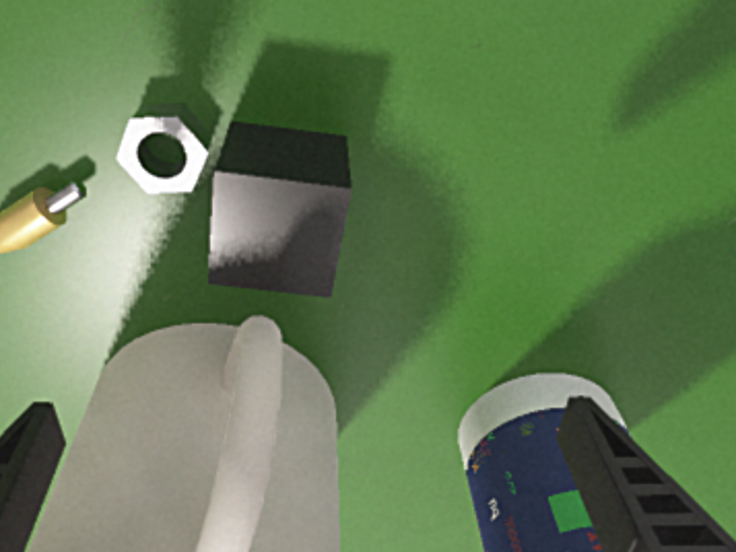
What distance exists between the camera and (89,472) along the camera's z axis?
0.500 ft

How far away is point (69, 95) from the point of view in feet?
0.493

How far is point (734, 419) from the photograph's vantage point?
0.758ft

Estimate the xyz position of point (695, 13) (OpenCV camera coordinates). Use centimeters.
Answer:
(7.4, -6.0, 15.1)

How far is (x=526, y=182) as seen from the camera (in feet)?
0.568

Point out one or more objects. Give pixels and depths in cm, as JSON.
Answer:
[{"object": "nut", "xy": [153, 165], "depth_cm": 15.7}, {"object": "plug", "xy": [34, 217], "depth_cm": 15.6}, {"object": "block", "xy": [279, 209], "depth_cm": 13.9}]

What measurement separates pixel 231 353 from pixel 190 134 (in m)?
0.058

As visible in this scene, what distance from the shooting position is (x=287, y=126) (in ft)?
0.522

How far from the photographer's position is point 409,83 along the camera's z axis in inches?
6.12

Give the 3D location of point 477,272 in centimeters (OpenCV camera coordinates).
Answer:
(3.1, -0.1, 18.9)

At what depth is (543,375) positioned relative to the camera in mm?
213

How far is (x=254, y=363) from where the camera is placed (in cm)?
13.2

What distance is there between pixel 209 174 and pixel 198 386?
0.058m
